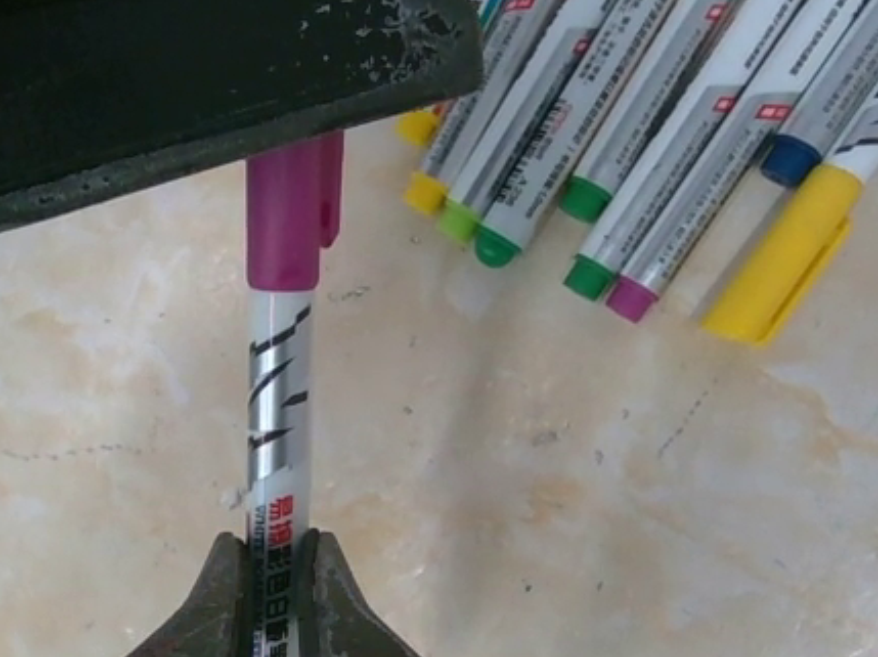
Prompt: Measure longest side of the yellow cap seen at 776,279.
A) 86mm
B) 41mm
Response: B)

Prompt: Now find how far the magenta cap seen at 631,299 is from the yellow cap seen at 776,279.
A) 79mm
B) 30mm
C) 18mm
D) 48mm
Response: B)

